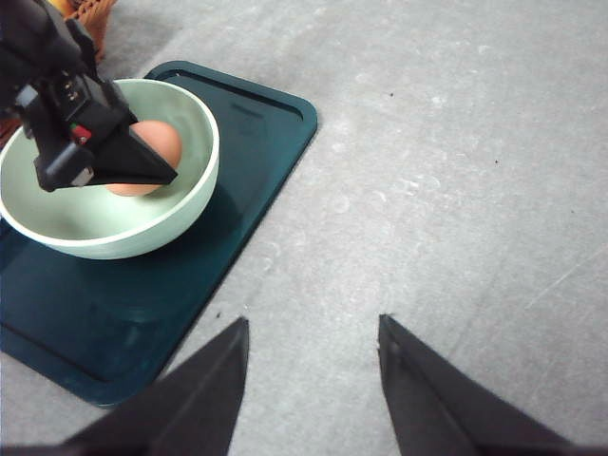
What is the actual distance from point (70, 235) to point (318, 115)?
208 millimetres

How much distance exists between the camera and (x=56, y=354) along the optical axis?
0.26 metres

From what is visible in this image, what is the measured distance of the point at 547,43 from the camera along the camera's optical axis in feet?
1.36

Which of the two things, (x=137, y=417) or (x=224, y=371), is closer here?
(x=137, y=417)

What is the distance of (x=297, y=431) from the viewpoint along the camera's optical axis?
0.24m

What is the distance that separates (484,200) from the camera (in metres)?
0.32

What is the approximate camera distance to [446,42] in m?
0.41

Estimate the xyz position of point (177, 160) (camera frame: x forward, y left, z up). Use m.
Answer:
(0.292, 0.092, 0.045)

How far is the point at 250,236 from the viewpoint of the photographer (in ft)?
0.99

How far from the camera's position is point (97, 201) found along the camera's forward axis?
302 millimetres

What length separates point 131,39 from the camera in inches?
16.56

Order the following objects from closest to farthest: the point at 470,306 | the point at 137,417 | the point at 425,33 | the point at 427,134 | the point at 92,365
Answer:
the point at 137,417 < the point at 92,365 < the point at 470,306 < the point at 427,134 < the point at 425,33

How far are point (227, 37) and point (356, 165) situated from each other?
0.655 feet

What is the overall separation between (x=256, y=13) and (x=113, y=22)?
14.4cm

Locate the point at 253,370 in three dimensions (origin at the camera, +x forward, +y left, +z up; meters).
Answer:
(0.255, 0.035, -0.085)

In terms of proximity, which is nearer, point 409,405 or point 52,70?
point 409,405

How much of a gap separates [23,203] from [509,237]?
0.31m

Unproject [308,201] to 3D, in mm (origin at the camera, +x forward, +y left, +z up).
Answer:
(318, 3, 19)

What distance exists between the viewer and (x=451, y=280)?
0.28m

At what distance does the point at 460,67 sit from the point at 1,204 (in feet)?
1.22

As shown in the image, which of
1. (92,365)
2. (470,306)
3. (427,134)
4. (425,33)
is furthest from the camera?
(425,33)

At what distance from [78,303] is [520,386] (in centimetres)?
27.3

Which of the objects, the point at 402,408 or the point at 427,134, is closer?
the point at 402,408
